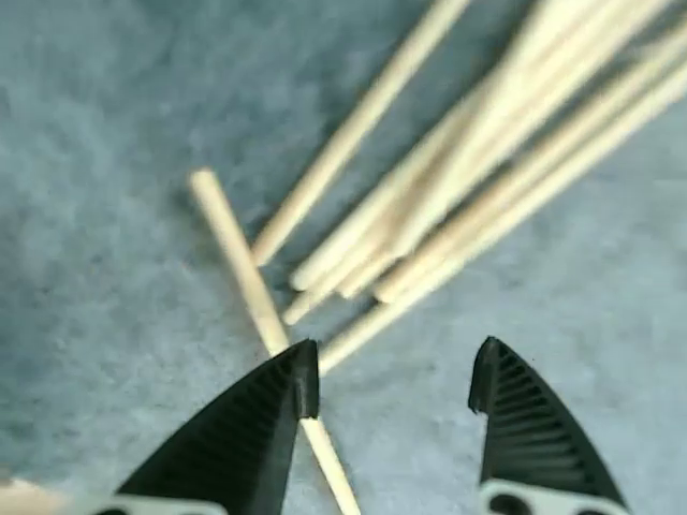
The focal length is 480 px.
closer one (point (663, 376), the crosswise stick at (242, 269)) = the crosswise stick at (242, 269)
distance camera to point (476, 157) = 0.122 m
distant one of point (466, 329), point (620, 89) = point (466, 329)
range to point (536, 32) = 0.112 m
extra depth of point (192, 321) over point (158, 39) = 0.027 m
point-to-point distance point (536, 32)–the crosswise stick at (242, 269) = 0.090 m
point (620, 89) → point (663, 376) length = 0.103 m
